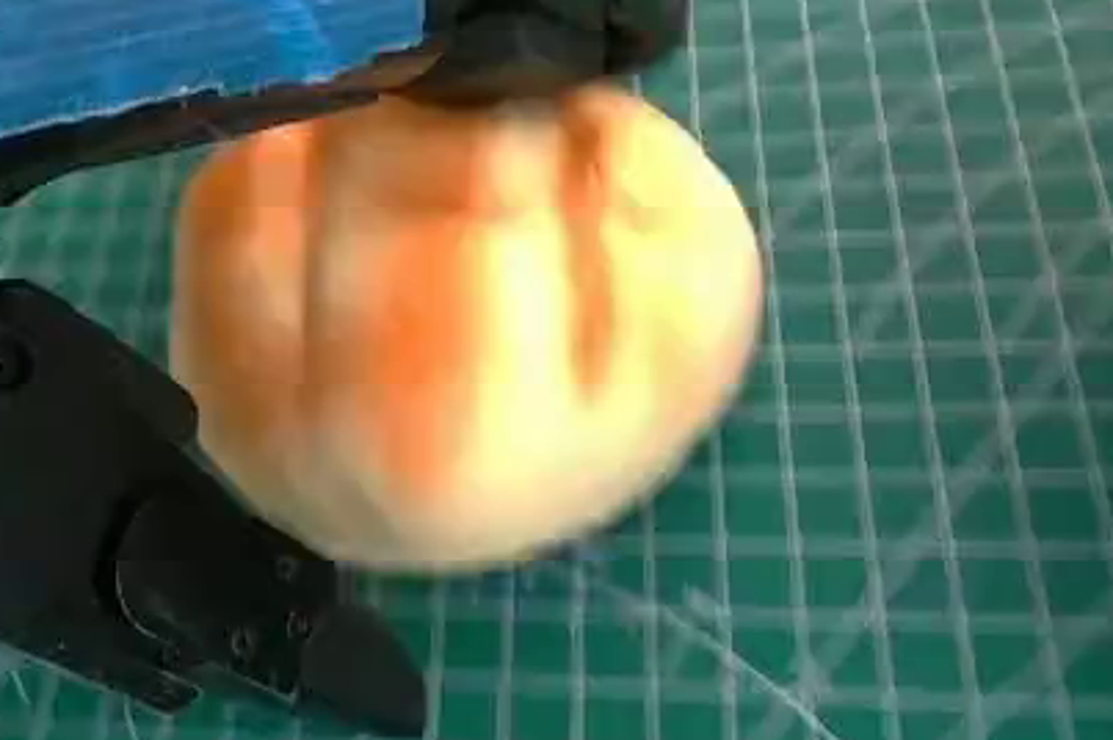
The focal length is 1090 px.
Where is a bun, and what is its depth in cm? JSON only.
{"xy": [462, 327], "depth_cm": 12.4}
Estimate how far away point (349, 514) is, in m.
0.134
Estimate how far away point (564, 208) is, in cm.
12.9
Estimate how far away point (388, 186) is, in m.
0.130
